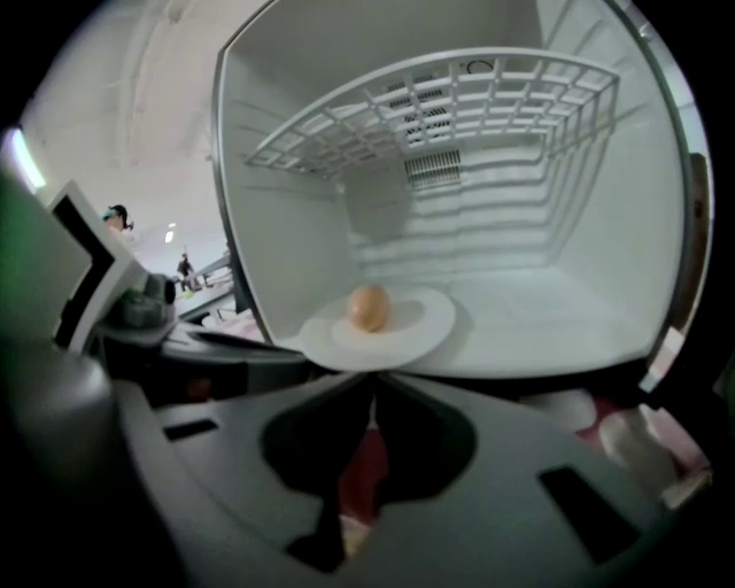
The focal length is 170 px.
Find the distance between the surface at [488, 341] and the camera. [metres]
About 0.121m from the camera.
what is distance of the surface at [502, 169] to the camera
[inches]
Estimated at 7.4in.
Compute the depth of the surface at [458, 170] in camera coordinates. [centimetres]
Looks like 21.6cm.
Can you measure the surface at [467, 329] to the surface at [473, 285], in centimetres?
They're about 10.4cm apart.
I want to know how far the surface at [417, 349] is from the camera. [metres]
Roughly 0.130m.
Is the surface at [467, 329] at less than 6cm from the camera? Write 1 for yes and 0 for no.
0
